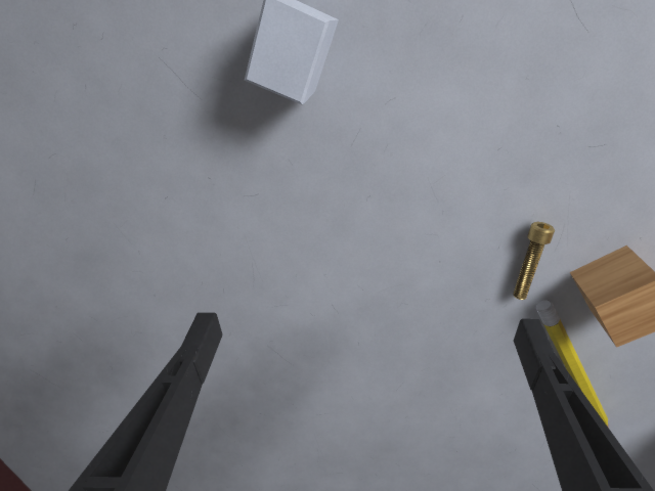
If you measured straight from the cube at pixel <625, 296> to the bolt at pixel <534, 249> with a ruler, what would you get? Use inches. Answer in a sentence. The straight-line distance between the cube at pixel <625, 296> and the bolt at pixel <534, 249> is 2 inches.
How much distance separates the camera from the bolt at pixel <534, 249>? Use inches. Answer in a sentence. The z-distance from the camera to the bolt at pixel <534, 249> is 8 inches.
From this vantage point, how far off is the pencil at pixel <568, 353>? Use inches. Answer in a sentence. Looking through the camera, the pencil at pixel <568, 353> is about 10 inches away.
If I'm looking through this camera, how far away is the surface at <347, 487>? Use inches. Answer in a sentence. The photo places the surface at <347, 487> at a depth of 14 inches.
